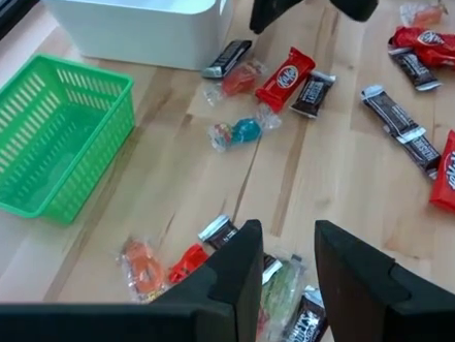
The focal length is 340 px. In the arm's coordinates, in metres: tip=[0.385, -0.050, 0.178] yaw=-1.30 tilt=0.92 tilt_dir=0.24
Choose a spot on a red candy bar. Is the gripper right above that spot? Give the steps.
Red candy bar: at (415, 37)
Spot straight below the gripper: (264, 323)
Error right in the image ≈ 0.187 m
Error up in the image ≈ 0.319 m
Image right, in the arm's axes = (cos(yaw), sin(yaw)) = (cos(-1.30), sin(-1.30)) = (0.267, -0.964)
Image up, in the arm's axes = (-sin(yaw), cos(yaw)) = (0.964, 0.267)
Move = error right × image right + error up × image up = 0.187 × (0.267, -0.964) + 0.319 × (0.964, 0.267) = (0.357, -0.095) m
Target = tip + move = (0.385, -0.050) + (0.357, -0.095) = (0.742, -0.145) m
Length of the move = √(0.357² + (-0.095)²) = 0.369 m
Lined up (within 0.02 m)? 0.369 ≥ 0.02, so no
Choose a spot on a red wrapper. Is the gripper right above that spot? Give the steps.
Red wrapper: at (452, 188)
Spot straight below the gripper: (264, 323)
Error right in the image ≈ 0.175 m
Error up in the image ≈ 0.112 m
Image right, in the arm's axes = (cos(yaw), sin(yaw)) = (cos(-1.30), sin(-1.30)) = (0.267, -0.964)
Image up, in the arm's axes = (-sin(yaw), cos(yaw)) = (0.964, 0.267)
Move = error right × image right + error up × image up = 0.175 × (0.267, -0.964) + 0.112 × (0.964, 0.267) = (0.155, -0.139) m
Target = tip + move = (0.385, -0.050) + (0.155, -0.139) = (0.540, -0.189) m
Length of the move = √(0.155² + (-0.139)²) = 0.208 m
Lined up (within 0.02 m)? 0.208 ≥ 0.02, so no
